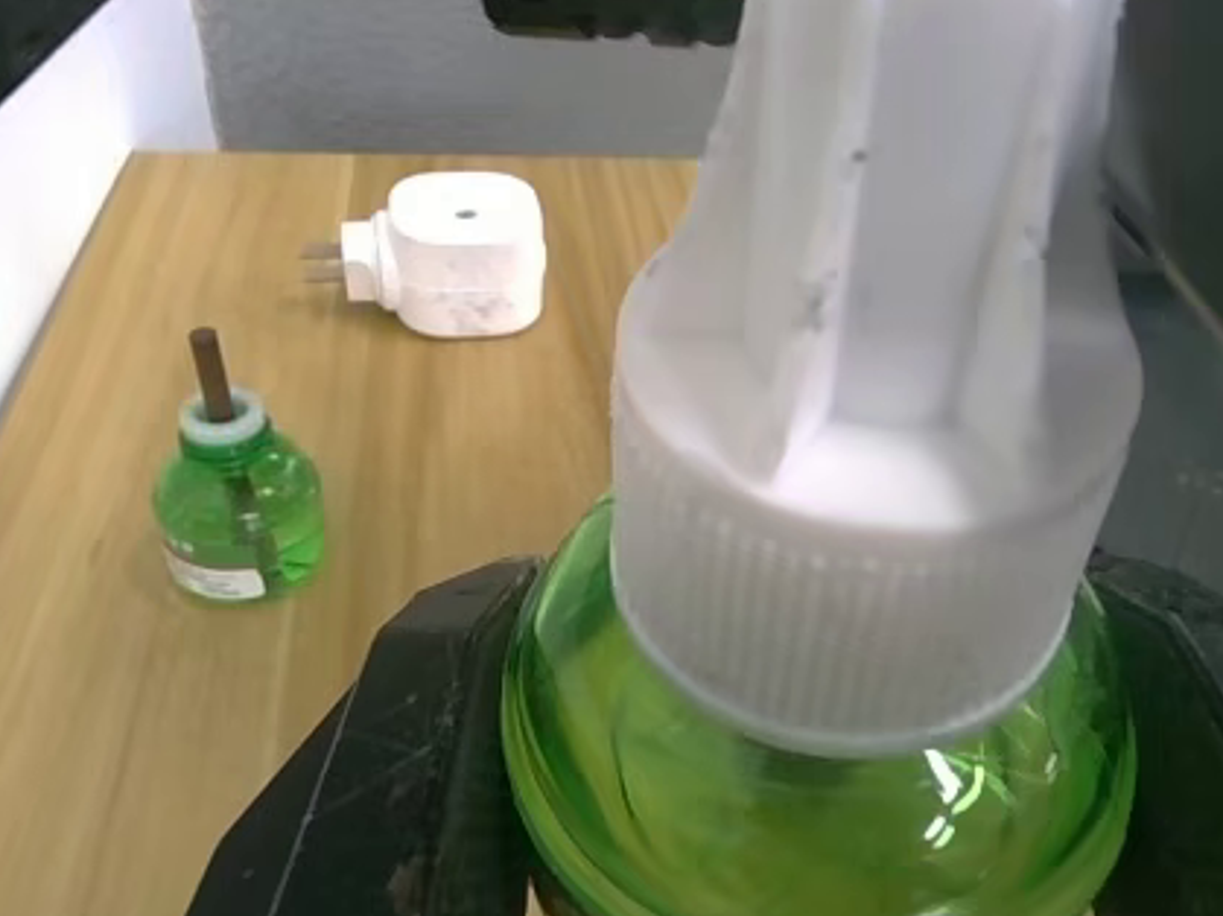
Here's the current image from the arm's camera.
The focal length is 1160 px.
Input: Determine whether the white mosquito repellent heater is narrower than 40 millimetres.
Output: Nope.
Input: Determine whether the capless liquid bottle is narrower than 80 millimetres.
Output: Yep.
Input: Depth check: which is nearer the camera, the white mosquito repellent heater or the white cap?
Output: The white cap.
